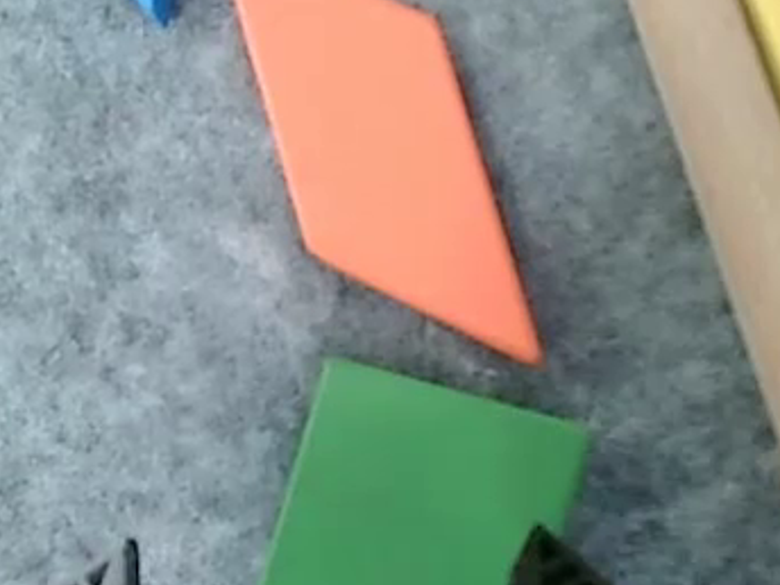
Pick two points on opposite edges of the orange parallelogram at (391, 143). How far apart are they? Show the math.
Actual size ≈ 2.5 cm
Edges: (285, 177), (469, 119)
Apparent size = √((469 - 285)² + (177 - 119)²) = 193 px
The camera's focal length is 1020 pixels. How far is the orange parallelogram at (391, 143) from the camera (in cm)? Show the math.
Distance = focal length · actual size / apparent size = 1020 · 2.5 / 193 = 13.2 cm
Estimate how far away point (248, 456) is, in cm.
15.0
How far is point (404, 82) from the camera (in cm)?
13.6
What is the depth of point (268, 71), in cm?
14.2
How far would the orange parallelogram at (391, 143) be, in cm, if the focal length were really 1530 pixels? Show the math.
Distance = focal length · actual size / apparent size = 1530 · 2.5 / 193 = 19.8 cm
